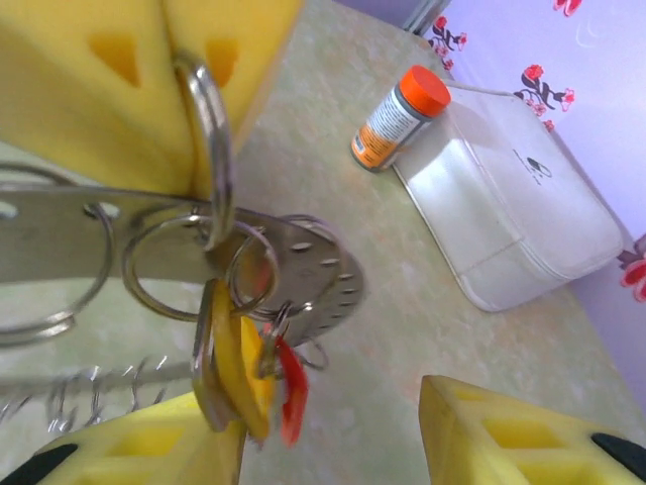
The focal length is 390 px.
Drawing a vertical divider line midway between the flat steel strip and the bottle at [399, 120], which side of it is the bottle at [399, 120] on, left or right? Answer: Right
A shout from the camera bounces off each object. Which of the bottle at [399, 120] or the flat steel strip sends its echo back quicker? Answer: The flat steel strip
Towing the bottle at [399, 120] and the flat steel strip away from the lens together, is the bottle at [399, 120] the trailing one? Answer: No
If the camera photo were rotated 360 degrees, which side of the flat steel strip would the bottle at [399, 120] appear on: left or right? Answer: Right
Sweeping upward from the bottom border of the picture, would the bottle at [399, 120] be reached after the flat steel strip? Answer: Yes
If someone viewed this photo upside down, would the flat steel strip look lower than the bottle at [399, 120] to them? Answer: No
